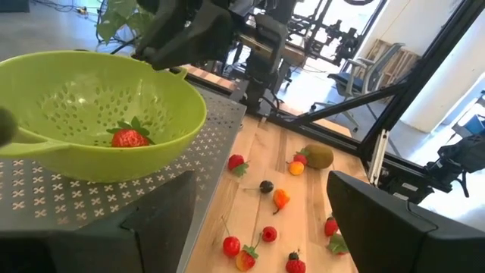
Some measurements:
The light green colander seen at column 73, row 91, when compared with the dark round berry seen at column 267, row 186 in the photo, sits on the left.
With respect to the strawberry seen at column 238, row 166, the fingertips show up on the right side of the frame.
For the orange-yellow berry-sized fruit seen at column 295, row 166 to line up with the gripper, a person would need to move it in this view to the left.
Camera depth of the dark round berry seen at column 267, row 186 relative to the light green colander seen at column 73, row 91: farther.
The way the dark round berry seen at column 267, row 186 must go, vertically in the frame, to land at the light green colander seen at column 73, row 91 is up.
